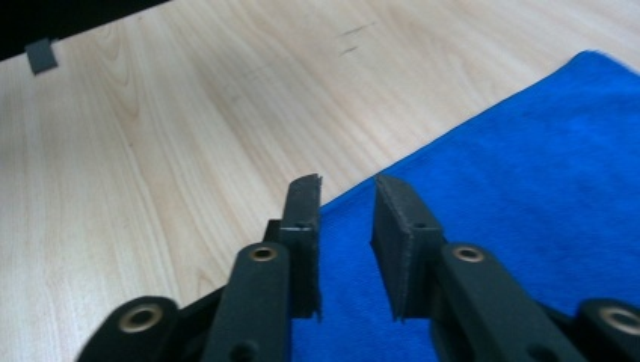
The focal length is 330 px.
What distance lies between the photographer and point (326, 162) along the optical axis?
0.213 m

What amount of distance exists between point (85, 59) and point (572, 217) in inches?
15.25

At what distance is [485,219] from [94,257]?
227 mm

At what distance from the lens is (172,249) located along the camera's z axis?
0.190 m

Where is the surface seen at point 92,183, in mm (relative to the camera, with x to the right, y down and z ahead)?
(-152, 2, 219)

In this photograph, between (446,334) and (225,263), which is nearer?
(446,334)

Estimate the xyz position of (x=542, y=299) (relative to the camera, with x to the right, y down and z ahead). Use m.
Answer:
(0.110, 0.059, 0.160)

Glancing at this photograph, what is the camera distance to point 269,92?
0.821ft

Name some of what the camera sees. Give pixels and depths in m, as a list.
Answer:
- cloth [529,151]: 0.205 m

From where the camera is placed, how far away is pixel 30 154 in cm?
23.6

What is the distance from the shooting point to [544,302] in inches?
6.27

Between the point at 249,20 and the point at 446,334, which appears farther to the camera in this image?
the point at 249,20

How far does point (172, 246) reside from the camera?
191 mm

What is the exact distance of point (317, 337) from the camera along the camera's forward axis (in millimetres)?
158

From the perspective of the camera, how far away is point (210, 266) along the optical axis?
7.22 inches

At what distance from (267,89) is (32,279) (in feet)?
0.622

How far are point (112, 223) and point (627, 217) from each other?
0.298 meters

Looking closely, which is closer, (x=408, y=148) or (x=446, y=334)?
(x=446, y=334)
